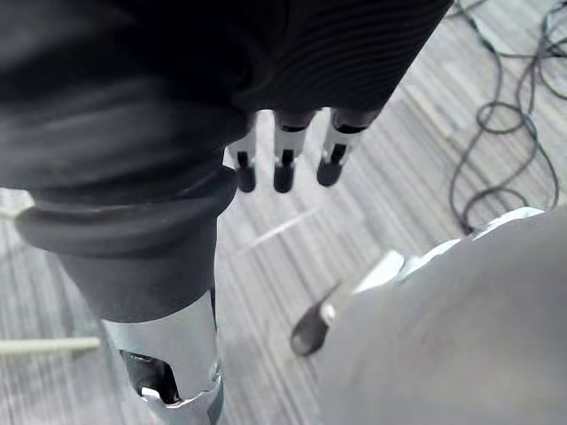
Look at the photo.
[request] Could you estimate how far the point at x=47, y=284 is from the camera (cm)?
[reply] 68.7 centimeters
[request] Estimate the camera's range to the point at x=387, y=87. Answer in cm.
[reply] 8.6 centimeters
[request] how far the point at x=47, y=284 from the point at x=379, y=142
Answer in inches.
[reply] 37.9 inches
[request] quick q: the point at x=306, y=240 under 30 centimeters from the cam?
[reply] no
